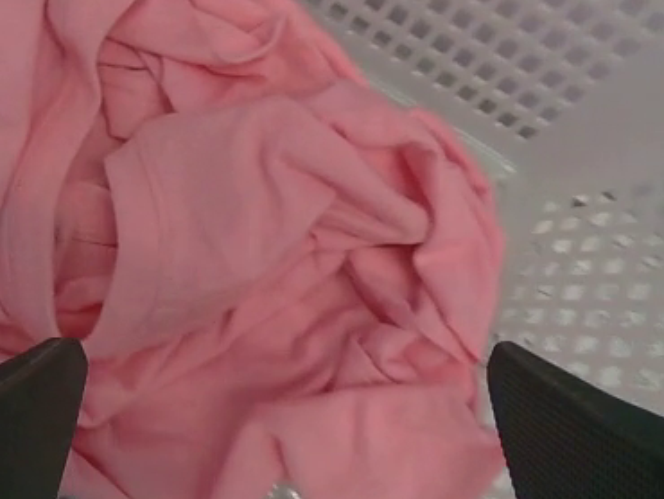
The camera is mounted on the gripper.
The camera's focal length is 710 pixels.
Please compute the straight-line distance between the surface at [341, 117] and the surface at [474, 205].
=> The vector from the surface at [341, 117] to the surface at [474, 205] has a length of 63 millimetres.
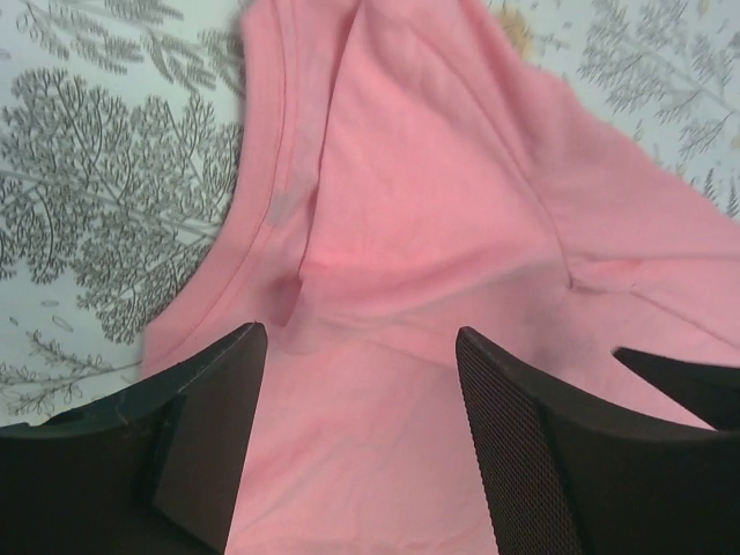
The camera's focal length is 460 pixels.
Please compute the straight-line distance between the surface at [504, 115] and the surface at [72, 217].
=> The vector from the surface at [504, 115] to the surface at [72, 217] has a length of 208 millimetres.
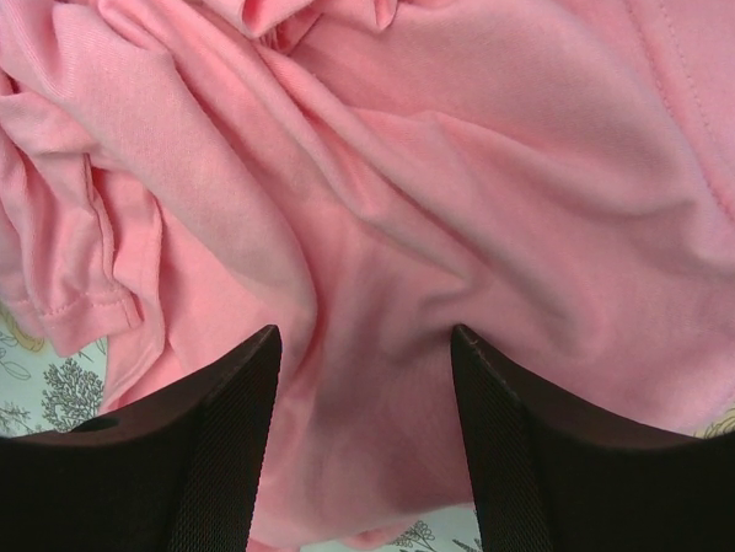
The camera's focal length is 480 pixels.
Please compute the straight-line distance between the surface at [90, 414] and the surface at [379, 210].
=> The vector from the surface at [90, 414] to the surface at [379, 210] has a length of 188 millimetres.
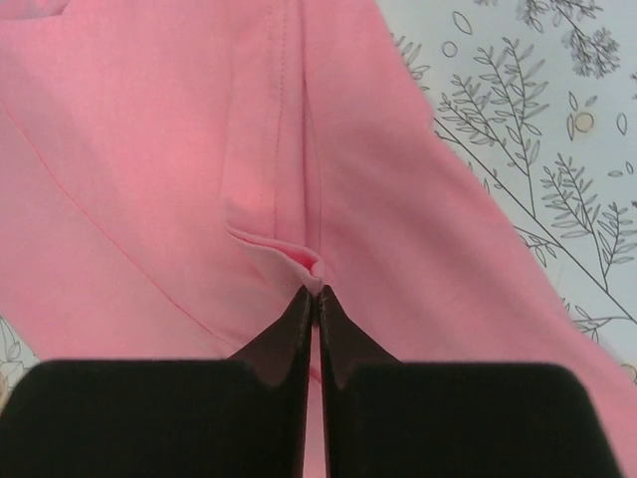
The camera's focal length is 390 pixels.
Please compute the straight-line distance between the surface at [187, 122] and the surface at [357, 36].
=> The vector from the surface at [187, 122] to the surface at [357, 36] has a length of 85 millimetres.
